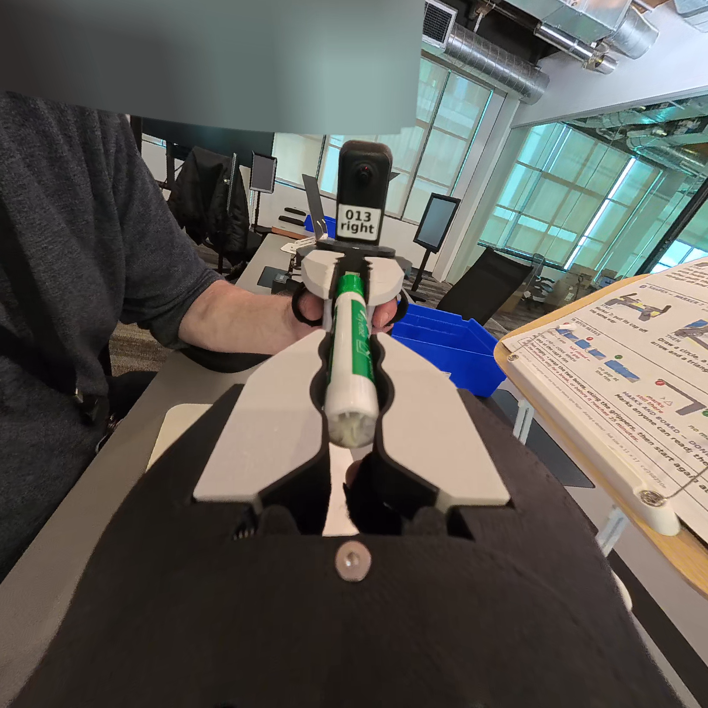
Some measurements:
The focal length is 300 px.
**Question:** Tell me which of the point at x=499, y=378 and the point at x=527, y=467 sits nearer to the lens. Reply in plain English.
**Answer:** Measured from the camera, the closer of the point at x=499, y=378 and the point at x=527, y=467 is the point at x=527, y=467.

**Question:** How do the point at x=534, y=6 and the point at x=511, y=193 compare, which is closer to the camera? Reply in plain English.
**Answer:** In the comparison between the point at x=534, y=6 and the point at x=511, y=193, the closer to the camera is the point at x=534, y=6.

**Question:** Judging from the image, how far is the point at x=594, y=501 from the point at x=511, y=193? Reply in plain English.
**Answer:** The distance of the point at x=594, y=501 from the point at x=511, y=193 is about 582.5cm.

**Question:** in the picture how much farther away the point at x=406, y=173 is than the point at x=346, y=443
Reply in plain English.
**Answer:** The point at x=406, y=173 is farther from the camera than the point at x=346, y=443 by 479.5cm.

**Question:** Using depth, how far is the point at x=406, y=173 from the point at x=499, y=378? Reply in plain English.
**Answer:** Measured in 3D, the distance from the point at x=406, y=173 to the point at x=499, y=378 is 527.0cm.

